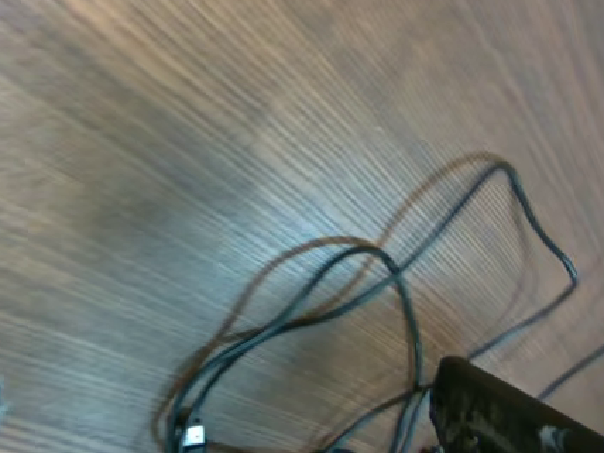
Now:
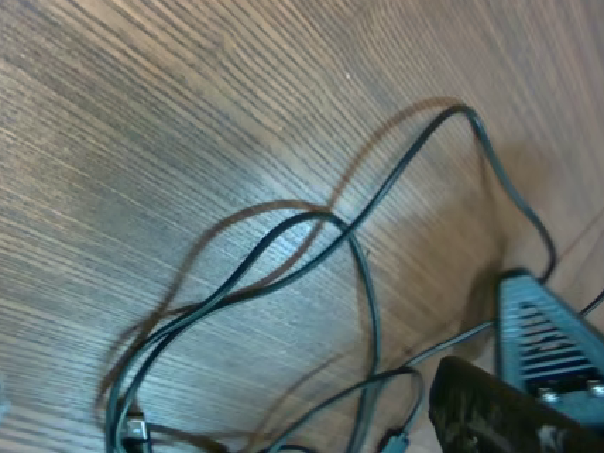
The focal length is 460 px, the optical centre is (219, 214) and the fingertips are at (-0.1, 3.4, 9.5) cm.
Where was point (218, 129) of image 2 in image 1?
[263, 179]
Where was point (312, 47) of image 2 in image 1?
[349, 104]
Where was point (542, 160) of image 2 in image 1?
[556, 198]
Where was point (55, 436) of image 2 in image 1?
out of view
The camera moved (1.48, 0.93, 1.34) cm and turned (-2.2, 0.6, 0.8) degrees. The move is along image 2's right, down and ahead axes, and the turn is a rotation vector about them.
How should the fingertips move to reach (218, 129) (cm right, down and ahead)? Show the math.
Match in image 1: (263, 179)
Lens distortion: small
With the camera's turn undone = (263, 179) rotated by (2.2, -0.6, -0.8) degrees = (258, 161)
Parallax in x = 258 - 218 = 40 px
Pixels from centre = 258 - 219 = 39 px
Depth = (focal length * move right - pixels from centre * move ahead) / parallax = (460 * 1.48 - 39 * 1.34) / 40 = (680.8 - 52.26) / 40 = 628.54 / 40 = 15.7 cm
Right of the camera = (x - centre x) * depth / focal length = (218 - 219) * 15.7 / 460 = 0.0 cm
Down from the camera = (y - centre y) * depth / focal length = (129 - 214) * 15.7 / 460 = -2.9 cm
Offset = (right, down, depth) - fingertips = (0.0, -2.9, 15.7) - (-0.1, 3.4, 9.5) = (0.1, -6.3, 6.2) cm
Between the fingers? no
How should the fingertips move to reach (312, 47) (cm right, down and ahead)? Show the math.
Match in image 1: (349, 104)
Lens distortion: small
With the camera's turn undone = (349, 104) rotated by (2.2, -0.6, -0.8) degrees = (343, 84)
Parallax in y = 84 - 47 = 37 px
Pixels from centre = 84 - 214 = -130 px
Depth = (focal length * move down - pixels from centre * move ahead) / parallax = (460 * 0.93 - (-130) * 1.34) / 37 = (427.8 - (-174.2)) / 37 = 602 / 37 = 16.3 cm
Right of the camera = (x - centre x) * depth / focal length = (312 - 219) * 16.3 / 460 = 3.3 cm
Down from the camera = (y - centre y) * depth / focal length = (47 - 214) * 16.3 / 460 = -5.9 cm
Offset = (right, down, depth) - fingertips = (3.3, -5.9, 16.3) - (-0.1, 3.4, 9.5) = (3.4, -9.3, 6.8) cm
Between the fingers? no
